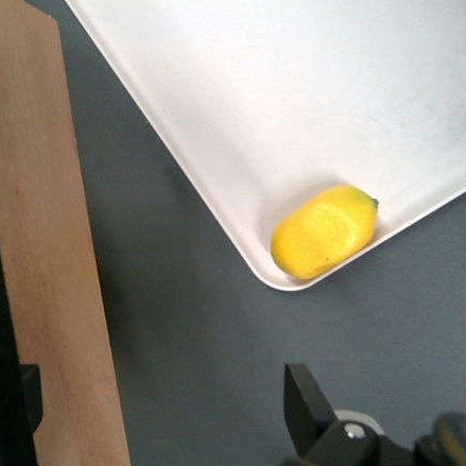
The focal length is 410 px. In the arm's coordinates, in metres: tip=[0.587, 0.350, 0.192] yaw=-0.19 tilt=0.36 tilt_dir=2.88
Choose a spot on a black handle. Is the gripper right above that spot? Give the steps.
Black handle: at (2, 431)
Going straight down, the gripper lands at: (260, 270)
Error right in the image ≈ -0.020 m
Error up in the image ≈ 0.005 m (measured in the arm's xy plane; from this camera angle, the point appears below the landing spot)
Image right, in the arm's axes = (cos(yaw), sin(yaw)) = (cos(-0.19), sin(-0.19)) = (0.982, -0.189)
Image up, in the arm's axes = (-sin(yaw), cos(yaw)) = (0.189, 0.982)
Move = error right * image right + error up * image up = -0.020 * (0.982, -0.189) + 0.005 * (0.189, 0.982) = (-0.019, 0.009) m
Goal = tip + move = (0.587, 0.350) + (-0.019, 0.009) = (0.568, 0.359) m
Distance to move = sqrt((-0.019)^2 + 0.009^2) = 0.021 m
Lined up (within 0.02 m)? 0.021 >= 0.02, so no
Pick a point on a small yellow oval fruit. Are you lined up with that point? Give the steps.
Small yellow oval fruit: at (332, 225)
Going straight down, the gripper lands at: (260, 270)
Error right in the image ≈ 0.057 m
Error up in the image ≈ 0.043 m
Image right, in the arm's axes = (cos(yaw), sin(yaw)) = (cos(-0.19), sin(-0.19)) = (0.982, -0.189)
Image up, in the arm's axes = (-sin(yaw), cos(yaw)) = (0.189, 0.982)
Move = error right * image right + error up * image up = 0.057 * (0.982, -0.189) + 0.043 * (0.189, 0.982) = (0.064, 0.031) m
Goal = tip + move = (0.587, 0.350) + (0.064, 0.031) = (0.651, 0.381) m
Distance to move = sqrt(0.064^2 + 0.031^2) = 0.071 m
Lined up (within 0.02 m)? 0.071 >= 0.02, so no
